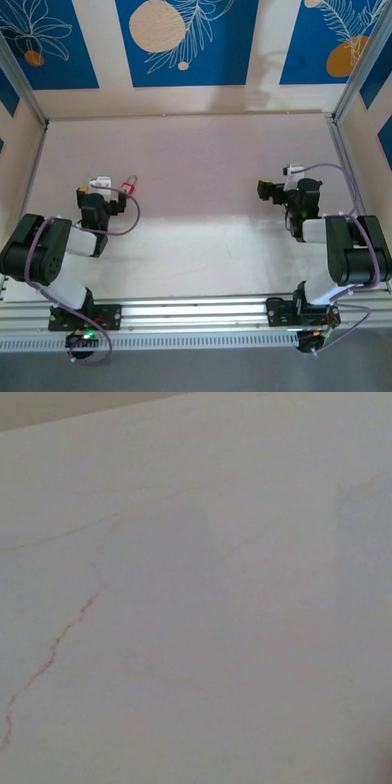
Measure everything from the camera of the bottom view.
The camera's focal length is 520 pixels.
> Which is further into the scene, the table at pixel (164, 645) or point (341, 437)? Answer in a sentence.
It would be point (341, 437).
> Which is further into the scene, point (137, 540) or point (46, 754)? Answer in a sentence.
It would be point (137, 540).
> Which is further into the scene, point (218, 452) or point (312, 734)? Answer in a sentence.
It would be point (218, 452).
